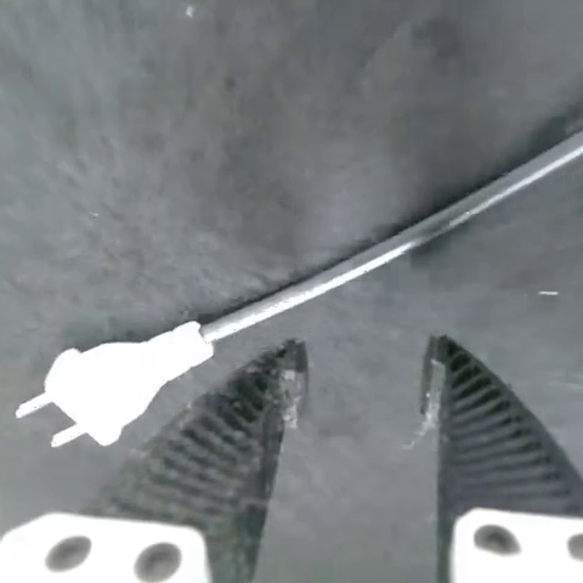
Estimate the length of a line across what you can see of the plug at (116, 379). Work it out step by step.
True size ≈ 2.3 cm
Edge pixels: (90, 350), (144, 411)
Size in the image = √((144 - 90)² + (411 - 350)²) = 81 px
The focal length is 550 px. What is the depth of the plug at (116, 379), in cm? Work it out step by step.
Depth = focal length · true size / size in the image = 550 · 2.3 / 81 = 15.6 cm
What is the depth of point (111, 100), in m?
0.13
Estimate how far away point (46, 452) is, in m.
0.17
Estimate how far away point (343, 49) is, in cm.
12.4
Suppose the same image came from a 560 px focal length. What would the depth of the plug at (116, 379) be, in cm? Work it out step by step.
Depth = focal length · true size / size in the image = 560 · 2.3 / 81 = 15.9 cm
